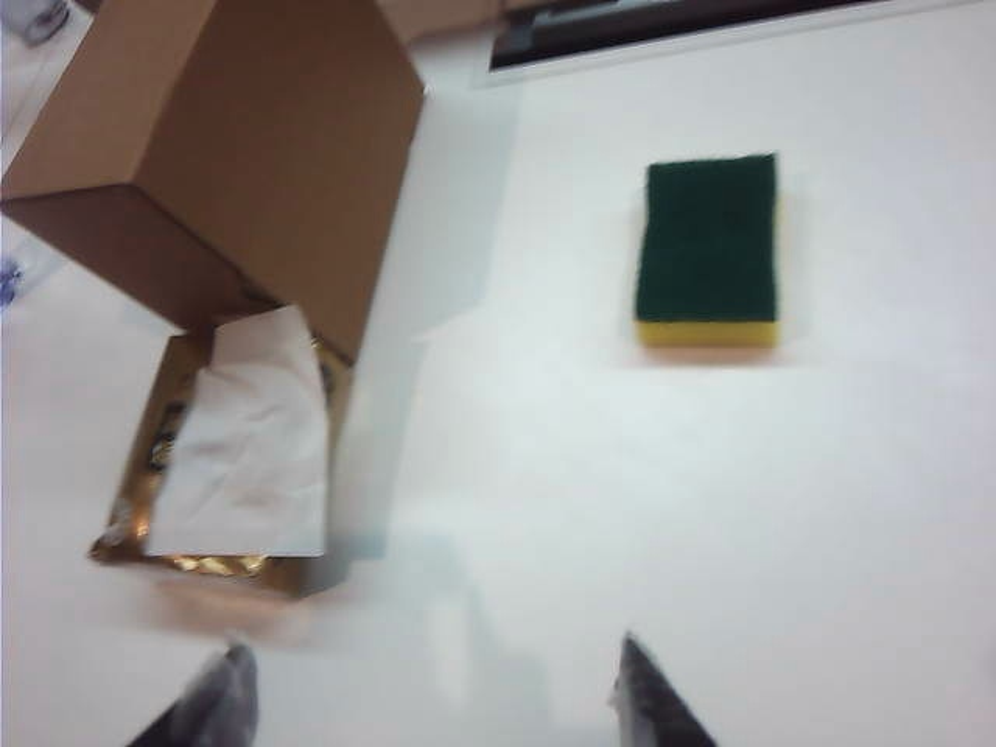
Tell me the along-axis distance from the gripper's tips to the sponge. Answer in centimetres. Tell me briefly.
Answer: The axial distance from the jaws to the sponge is 28.5cm.
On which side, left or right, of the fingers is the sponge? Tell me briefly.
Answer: To center on the sponge, the arm must translate right.
